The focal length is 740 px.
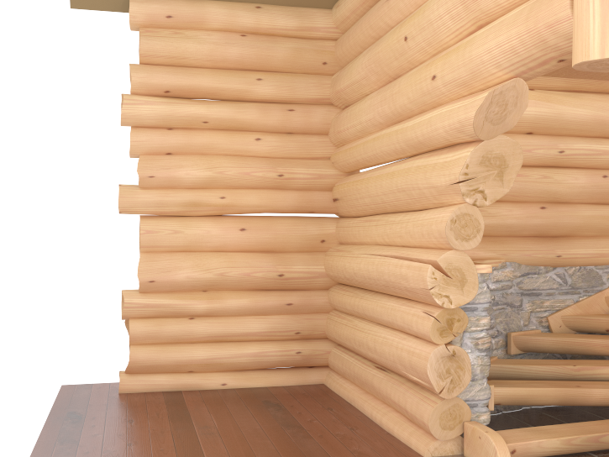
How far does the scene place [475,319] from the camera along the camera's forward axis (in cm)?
589

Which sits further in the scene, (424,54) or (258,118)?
(258,118)

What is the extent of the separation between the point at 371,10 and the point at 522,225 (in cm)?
259

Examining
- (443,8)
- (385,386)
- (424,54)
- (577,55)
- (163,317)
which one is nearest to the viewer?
(577,55)

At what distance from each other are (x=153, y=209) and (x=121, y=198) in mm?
362

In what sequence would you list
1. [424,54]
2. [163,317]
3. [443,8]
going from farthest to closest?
[163,317]
[424,54]
[443,8]

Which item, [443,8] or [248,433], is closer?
[443,8]

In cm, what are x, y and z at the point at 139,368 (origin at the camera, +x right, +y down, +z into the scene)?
(-182, 155, 826)

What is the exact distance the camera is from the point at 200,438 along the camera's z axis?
21.0ft

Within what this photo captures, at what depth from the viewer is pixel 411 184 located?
6342 millimetres

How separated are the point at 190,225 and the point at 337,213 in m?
1.76

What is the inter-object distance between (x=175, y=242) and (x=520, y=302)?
3.78m

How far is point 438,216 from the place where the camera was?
5853mm

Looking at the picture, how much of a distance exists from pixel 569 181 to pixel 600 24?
13.1 feet

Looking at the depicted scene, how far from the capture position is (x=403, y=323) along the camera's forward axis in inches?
249

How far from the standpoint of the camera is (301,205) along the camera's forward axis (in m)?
8.74

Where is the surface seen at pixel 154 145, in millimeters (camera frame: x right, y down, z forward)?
(-1651, -913, 8312)

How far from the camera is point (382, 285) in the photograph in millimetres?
6798

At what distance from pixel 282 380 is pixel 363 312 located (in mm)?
1710

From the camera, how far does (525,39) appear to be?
441cm

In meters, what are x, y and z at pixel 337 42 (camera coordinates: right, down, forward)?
(0.38, -2.15, 8.67)

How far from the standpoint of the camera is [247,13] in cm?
849
